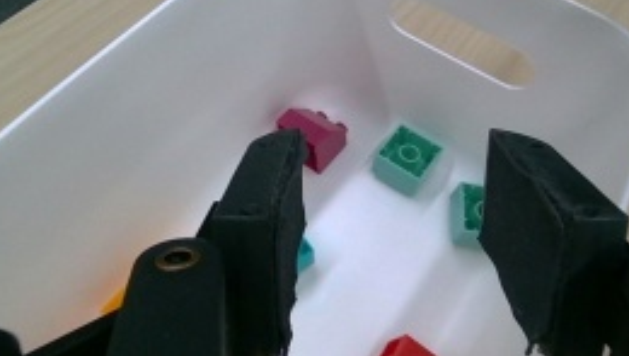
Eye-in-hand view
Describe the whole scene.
Two black gripper fingers reach into a white plastic bin that has a handle cut-out in one side. Inside are scattered toy bricks, including a dark pink one, two green ones and a red one, with teal and orange pieces partly hidden by the gripper. Light wood is visible outside the bin.

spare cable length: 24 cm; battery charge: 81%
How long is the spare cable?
24 cm

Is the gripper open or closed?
It's open.

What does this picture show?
A black gripper is held over a white bin with a few colourful toy bricks in it.

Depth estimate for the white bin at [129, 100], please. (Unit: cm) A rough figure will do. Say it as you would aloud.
Twenty-two centimetres

